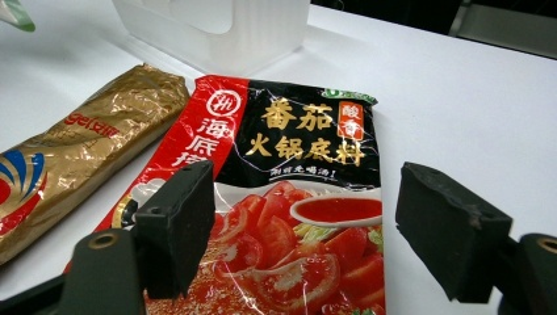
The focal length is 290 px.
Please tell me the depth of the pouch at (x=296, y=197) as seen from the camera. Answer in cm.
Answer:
15.6 cm
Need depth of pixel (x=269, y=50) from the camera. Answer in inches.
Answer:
11.8 in
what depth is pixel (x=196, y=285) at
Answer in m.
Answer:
0.115 m
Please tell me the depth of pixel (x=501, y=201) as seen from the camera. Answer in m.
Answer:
0.183 m
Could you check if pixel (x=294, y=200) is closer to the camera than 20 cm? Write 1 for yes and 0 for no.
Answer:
1
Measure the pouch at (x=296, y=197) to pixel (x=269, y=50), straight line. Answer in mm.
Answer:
197 mm
